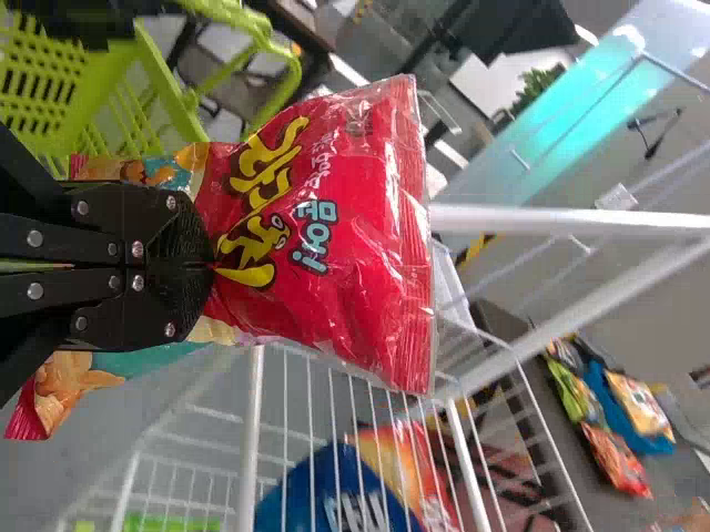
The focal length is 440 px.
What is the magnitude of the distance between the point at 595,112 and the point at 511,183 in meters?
0.434

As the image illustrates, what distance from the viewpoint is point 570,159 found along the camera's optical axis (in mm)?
1850

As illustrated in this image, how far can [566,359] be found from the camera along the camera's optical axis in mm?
1311

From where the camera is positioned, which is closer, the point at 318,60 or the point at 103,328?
the point at 103,328

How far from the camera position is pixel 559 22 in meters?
1.564

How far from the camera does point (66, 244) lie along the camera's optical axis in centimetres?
10.1

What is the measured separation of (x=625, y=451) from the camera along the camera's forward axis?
3.720 ft

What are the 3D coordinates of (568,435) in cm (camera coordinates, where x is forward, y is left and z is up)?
(107.1, -51.5, -42.6)

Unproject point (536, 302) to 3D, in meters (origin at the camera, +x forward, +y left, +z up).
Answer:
(1.688, -0.682, -0.150)

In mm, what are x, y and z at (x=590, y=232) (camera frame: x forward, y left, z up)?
(342, -182, 25)

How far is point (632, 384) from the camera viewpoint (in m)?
1.314

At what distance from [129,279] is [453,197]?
7.260ft

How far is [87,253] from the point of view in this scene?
0.107 meters

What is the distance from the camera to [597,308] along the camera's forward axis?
1.356ft

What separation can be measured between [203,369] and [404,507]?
0.739ft

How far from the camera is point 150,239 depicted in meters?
0.129

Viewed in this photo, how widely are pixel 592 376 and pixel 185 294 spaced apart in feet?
4.716

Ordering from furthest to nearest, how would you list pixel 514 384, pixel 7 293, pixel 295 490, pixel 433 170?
1. pixel 433 170
2. pixel 514 384
3. pixel 295 490
4. pixel 7 293

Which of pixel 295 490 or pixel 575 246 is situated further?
pixel 575 246

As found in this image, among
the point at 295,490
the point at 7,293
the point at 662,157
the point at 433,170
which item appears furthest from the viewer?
the point at 433,170

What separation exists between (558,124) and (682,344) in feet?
3.286

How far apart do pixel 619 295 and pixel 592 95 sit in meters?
1.748

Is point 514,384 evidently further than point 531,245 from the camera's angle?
No
